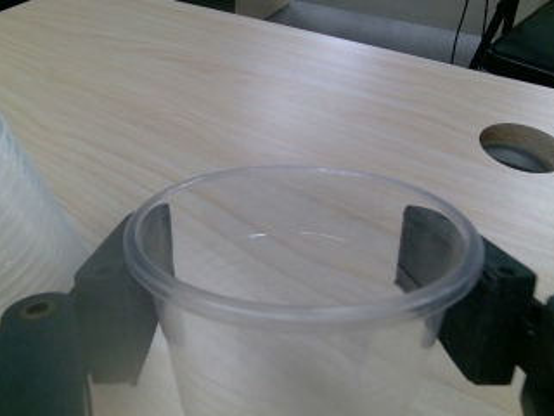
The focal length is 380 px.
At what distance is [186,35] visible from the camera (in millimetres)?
364

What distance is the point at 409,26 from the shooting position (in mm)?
1454

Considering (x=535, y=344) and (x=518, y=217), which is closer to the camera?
(x=535, y=344)

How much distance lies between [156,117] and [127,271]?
22.2 cm

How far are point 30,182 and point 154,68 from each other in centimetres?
22.7

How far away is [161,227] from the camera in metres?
0.102

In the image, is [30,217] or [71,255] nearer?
[30,217]

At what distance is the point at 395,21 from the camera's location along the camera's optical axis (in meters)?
1.474

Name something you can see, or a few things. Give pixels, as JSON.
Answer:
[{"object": "single clear cup", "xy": [303, 286]}]

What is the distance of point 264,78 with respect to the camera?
0.308 metres

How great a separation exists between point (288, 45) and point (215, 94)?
3.91 inches

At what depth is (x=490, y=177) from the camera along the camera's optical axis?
9.06 inches

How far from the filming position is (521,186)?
22.6 cm

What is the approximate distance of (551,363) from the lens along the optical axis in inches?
2.60

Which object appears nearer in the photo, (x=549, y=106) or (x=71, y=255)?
(x=71, y=255)

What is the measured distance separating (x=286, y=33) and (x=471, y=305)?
34.4cm

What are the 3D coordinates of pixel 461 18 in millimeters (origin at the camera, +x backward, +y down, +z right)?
(-1289, -635, 615)

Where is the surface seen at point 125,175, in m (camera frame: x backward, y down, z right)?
(-0.231, -0.020, -0.095)
